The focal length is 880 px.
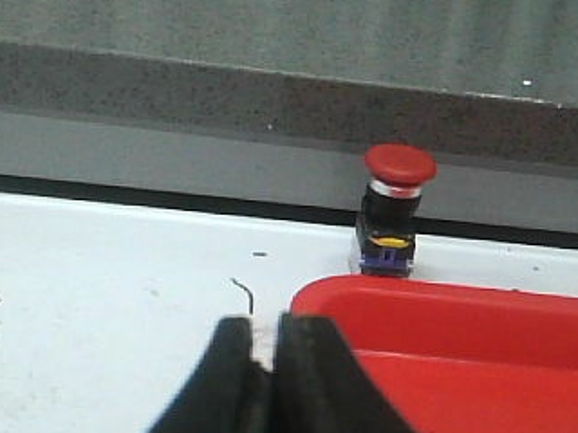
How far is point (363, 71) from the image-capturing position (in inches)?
21.07

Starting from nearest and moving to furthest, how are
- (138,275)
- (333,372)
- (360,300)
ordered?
1. (333,372)
2. (360,300)
3. (138,275)

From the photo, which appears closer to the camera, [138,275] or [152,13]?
[138,275]

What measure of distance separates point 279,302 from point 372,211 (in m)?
0.07

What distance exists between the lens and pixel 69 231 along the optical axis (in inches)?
20.12

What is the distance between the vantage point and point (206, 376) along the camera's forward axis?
0.342 ft

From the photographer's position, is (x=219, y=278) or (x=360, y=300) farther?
(x=219, y=278)

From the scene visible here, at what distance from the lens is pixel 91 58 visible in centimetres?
50.7

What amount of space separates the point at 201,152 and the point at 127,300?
0.401 ft

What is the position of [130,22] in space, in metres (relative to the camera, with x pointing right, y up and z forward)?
(-0.102, 0.125, 0.567)

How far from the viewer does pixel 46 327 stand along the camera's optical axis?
429 millimetres

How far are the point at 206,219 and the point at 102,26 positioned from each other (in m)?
0.14

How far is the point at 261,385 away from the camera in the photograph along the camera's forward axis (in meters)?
0.11

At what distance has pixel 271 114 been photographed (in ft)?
1.72

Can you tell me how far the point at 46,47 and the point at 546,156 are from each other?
304 mm

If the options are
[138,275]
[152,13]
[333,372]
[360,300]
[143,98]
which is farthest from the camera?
[152,13]

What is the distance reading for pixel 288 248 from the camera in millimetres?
526

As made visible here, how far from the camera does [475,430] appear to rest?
398 millimetres

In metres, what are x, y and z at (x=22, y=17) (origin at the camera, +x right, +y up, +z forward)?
(-0.165, 0.124, 0.544)

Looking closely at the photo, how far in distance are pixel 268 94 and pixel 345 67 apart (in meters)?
0.05

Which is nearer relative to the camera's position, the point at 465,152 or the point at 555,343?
the point at 555,343

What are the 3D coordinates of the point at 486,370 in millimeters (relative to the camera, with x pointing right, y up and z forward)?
(97, -75, 439)

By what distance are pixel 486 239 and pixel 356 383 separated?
1.610ft
